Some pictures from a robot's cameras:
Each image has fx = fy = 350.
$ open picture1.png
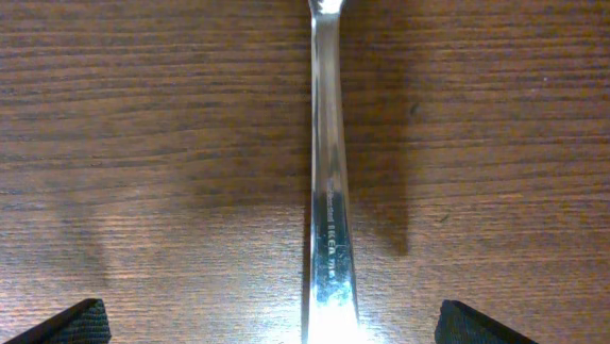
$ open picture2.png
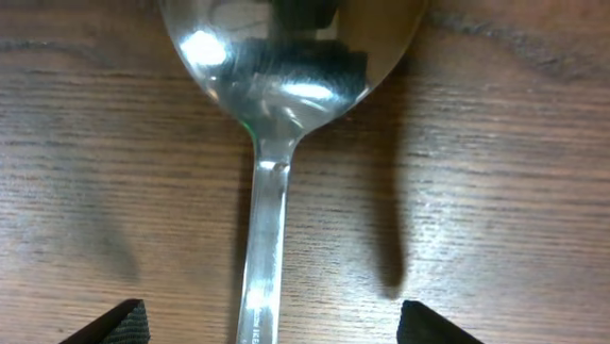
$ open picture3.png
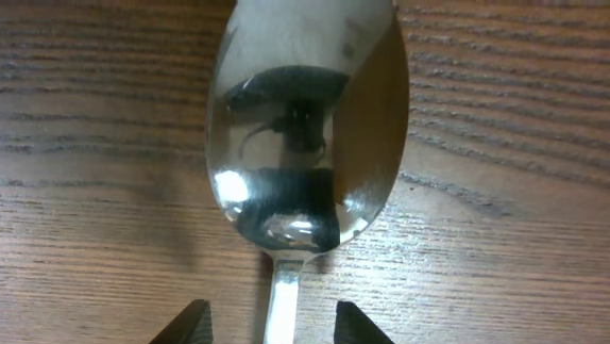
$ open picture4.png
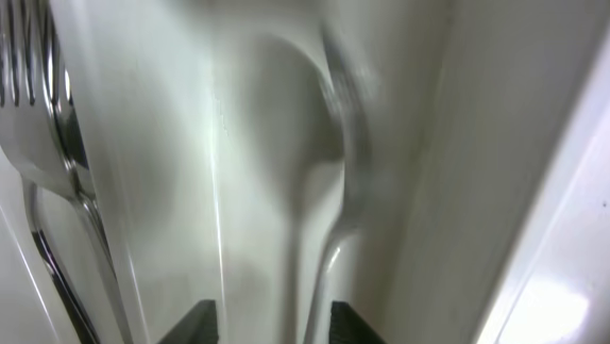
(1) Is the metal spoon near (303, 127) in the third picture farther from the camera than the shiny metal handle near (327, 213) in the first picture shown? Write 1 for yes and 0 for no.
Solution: 0
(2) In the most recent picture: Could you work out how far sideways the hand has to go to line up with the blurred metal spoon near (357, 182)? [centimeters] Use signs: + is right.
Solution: 3.3
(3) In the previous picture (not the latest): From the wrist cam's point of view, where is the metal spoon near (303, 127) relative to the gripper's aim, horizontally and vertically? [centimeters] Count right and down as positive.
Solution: 0.8, -5.3
